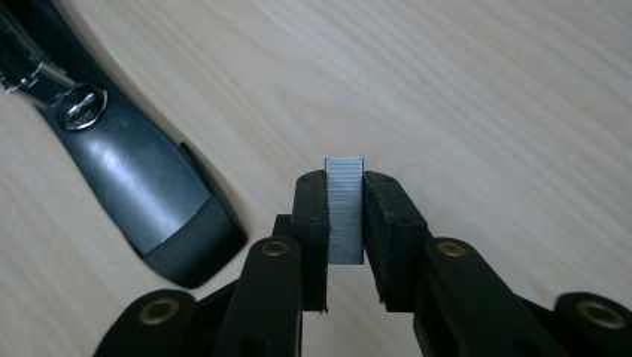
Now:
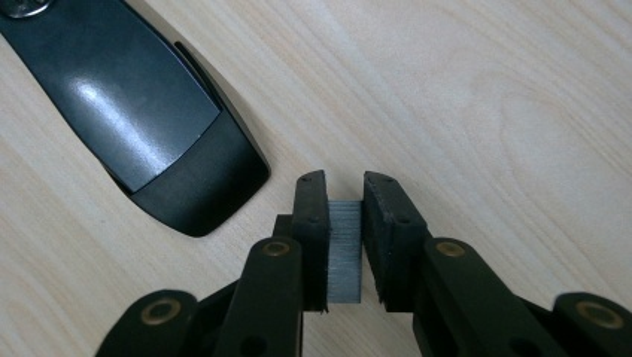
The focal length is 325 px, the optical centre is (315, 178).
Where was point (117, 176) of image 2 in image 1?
[133, 243]
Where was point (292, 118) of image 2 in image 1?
[265, 197]
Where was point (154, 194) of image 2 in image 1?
[159, 256]
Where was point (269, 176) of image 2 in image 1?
[246, 242]
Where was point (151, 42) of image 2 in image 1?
[164, 146]
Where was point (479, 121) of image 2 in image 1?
hidden
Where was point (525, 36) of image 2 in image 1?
[433, 137]
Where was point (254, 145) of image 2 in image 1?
[235, 218]
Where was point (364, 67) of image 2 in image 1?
[318, 160]
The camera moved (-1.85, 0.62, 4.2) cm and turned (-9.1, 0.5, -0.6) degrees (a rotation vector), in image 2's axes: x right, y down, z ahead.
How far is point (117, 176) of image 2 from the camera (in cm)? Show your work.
In image 1: (133, 243)
Lens distortion: small
With the camera's turn undone = (133, 243) rotated by (9.1, -0.5, 0.6) degrees = (132, 189)
Parallax in x = 132 - 117 = 15 px
Pixels from centre = 132 - 315 = -183 px
Depth = (focal length * move right - pixels from centre * move ahead) / parallax = (325 * (-1.85) - (-183) * 4.2) / 15 = (-601.25 - (-768.6)) / 15 = 167.35 / 15 = 11.2 cm
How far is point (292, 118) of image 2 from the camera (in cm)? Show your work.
In image 1: (265, 197)
Lens distortion: small
With the camera's turn undone = (265, 197) rotated by (9.1, -0.5, 0.6) degrees = (262, 145)
Parallax in x = 262 - 292 = -30 px
Pixels from centre = 262 - 315 = -53 px
Depth = (focal length * move right - pixels from centre * move ahead) / parallax = (325 * (-1.85) - (-53) * 4.2) / (-30) = (-601.25 - (-222.6)) / (-30) = -378.65 / (-30) = 12.6 cm
